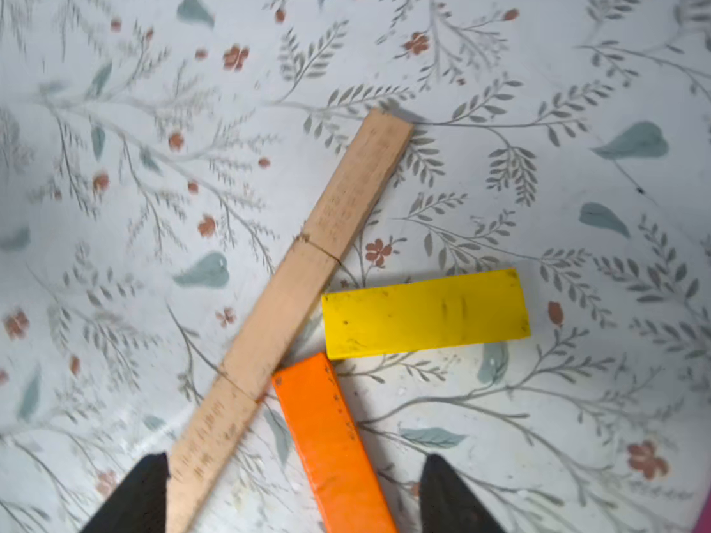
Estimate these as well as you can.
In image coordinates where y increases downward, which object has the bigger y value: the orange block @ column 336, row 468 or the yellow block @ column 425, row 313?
The orange block
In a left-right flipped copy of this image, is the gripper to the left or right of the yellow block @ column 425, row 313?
Right
